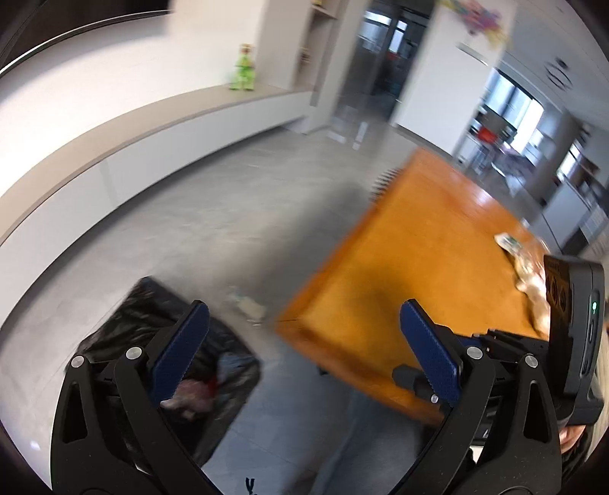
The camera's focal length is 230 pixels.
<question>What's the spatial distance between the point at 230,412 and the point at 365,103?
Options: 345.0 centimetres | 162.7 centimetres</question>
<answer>345.0 centimetres</answer>
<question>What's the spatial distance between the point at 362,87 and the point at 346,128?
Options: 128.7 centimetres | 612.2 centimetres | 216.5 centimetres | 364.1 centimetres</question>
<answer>216.5 centimetres</answer>
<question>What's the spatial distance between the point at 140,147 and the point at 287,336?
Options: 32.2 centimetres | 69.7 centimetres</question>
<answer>69.7 centimetres</answer>
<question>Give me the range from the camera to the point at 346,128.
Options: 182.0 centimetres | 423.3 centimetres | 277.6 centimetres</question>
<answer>182.0 centimetres</answer>
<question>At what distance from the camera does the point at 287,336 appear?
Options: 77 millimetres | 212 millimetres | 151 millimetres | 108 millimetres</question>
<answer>212 millimetres</answer>
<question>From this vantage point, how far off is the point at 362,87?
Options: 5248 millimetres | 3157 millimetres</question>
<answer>3157 millimetres</answer>
